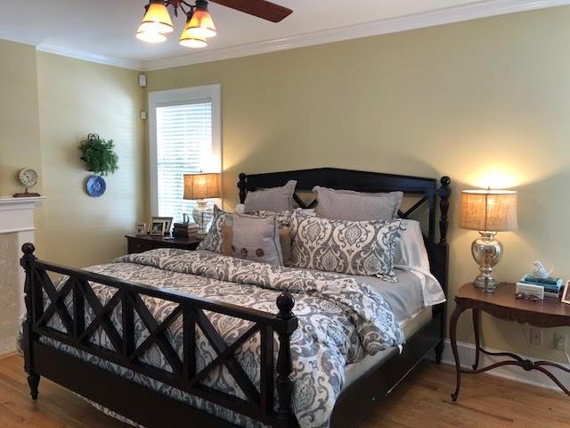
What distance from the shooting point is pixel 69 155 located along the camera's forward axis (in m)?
4.45

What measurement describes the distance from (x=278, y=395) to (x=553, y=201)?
2237 millimetres

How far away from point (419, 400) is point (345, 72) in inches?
95.8

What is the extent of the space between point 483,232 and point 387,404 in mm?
1212

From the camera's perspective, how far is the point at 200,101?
4.65m

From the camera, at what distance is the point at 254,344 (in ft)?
6.28

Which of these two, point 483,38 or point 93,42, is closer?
point 483,38

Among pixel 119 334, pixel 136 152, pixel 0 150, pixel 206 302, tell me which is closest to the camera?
pixel 206 302

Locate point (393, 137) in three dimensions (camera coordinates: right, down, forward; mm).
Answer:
(811, -570, 3590)

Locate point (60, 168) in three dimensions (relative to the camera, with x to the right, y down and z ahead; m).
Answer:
(-2.06, -0.41, 4.38)

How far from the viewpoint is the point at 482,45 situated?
319 cm

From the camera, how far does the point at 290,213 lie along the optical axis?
3514mm

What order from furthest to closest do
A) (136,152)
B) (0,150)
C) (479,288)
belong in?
(136,152) → (0,150) → (479,288)

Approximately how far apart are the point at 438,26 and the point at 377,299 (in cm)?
205

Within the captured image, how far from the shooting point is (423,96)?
3.44 m

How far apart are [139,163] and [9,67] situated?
63.1 inches

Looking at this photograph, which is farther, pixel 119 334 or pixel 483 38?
pixel 483 38

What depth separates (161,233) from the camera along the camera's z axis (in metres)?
4.54

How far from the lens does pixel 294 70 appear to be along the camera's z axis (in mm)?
4051

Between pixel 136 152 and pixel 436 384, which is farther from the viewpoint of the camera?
pixel 136 152

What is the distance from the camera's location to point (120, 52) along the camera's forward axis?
452 cm

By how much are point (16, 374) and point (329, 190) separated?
255 cm

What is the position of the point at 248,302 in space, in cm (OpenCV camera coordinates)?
(-17, 42, 226)
